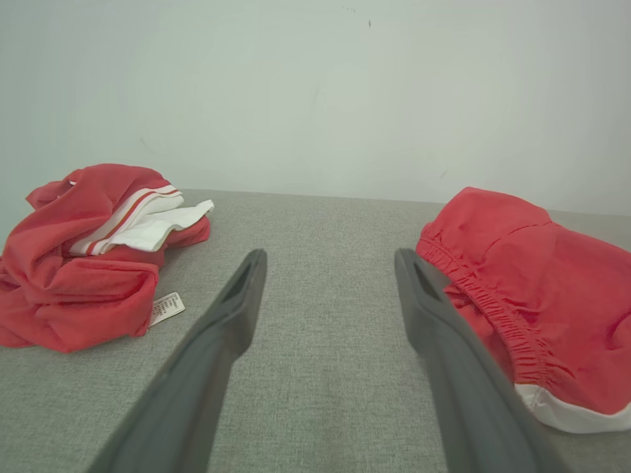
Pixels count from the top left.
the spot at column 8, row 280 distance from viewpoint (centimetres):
26
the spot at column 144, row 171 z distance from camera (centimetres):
36
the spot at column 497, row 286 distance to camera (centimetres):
23
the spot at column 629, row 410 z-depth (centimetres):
18
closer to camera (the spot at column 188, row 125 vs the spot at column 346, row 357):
spot at column 346, row 357
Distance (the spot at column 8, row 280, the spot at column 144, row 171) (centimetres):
16
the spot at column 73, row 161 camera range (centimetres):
65
